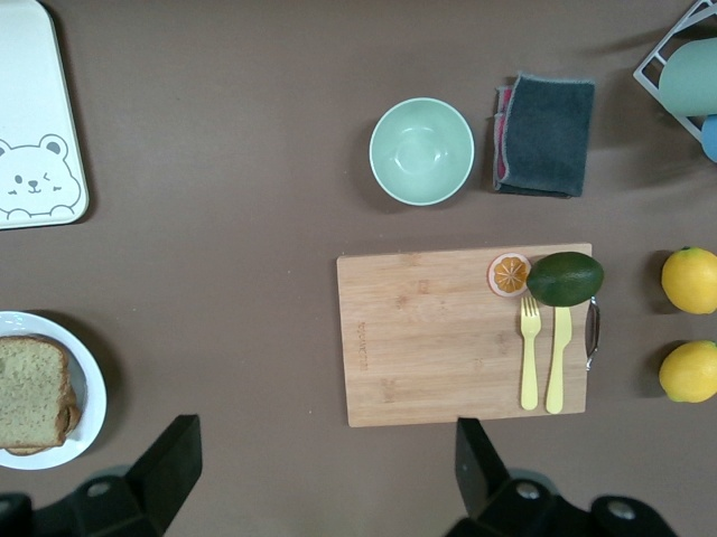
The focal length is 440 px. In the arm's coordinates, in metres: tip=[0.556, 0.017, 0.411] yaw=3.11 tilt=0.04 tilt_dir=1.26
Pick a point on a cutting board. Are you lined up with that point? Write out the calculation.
Cutting board: pixel (434, 341)
Spot straight below the gripper: (352, 269)
Offset right in the picture ≈ 0.106 m
Offset up in the picture ≈ -0.099 m
Picture right, in the arm's axes = (cos(yaw), sin(yaw)) = (cos(3.11), sin(3.11)) = (-1.000, 0.032)
Picture up, in the arm's axes = (-sin(yaw), cos(yaw)) = (-0.032, -1.000)
Move = offset right * picture right + offset up * picture up = 0.106 * (-1.000, 0.032) + (-0.099) * (-0.032, -1.000) = (-0.103, 0.102) m
Target = tip + move = (0.556, 0.017) + (-0.103, 0.102) = (0.453, 0.119) m
Distance to move = sqrt((-0.103)^2 + 0.102^2) = 0.145 m
Lined up (within 0.02 m)? 0.145 >= 0.02, so no
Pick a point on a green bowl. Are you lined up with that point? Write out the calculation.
Green bowl: pixel (421, 150)
Spot straight below the gripper: (352, 269)
Offset right in the picture ≈ 0.087 m
Offset up in the picture ≈ 0.148 m
Picture right, in the arm's axes = (cos(yaw), sin(yaw)) = (cos(3.11), sin(3.11)) = (-1.000, 0.032)
Picture up, in the arm's axes = (-sin(yaw), cos(yaw)) = (-0.032, -1.000)
Move = offset right * picture right + offset up * picture up = 0.087 * (-1.000, 0.032) + 0.148 * (-0.032, -1.000) = (-0.092, -0.145) m
Target = tip + move = (0.556, 0.017) + (-0.092, -0.145) = (0.464, -0.128) m
Distance to move = sqrt((-0.092)^2 + (-0.145)^2) = 0.172 m
Lined up (within 0.02 m)? 0.172 >= 0.02, so no
